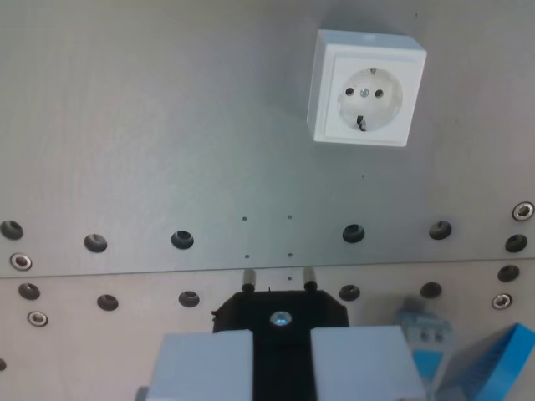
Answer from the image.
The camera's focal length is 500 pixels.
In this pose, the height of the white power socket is 5 cm.
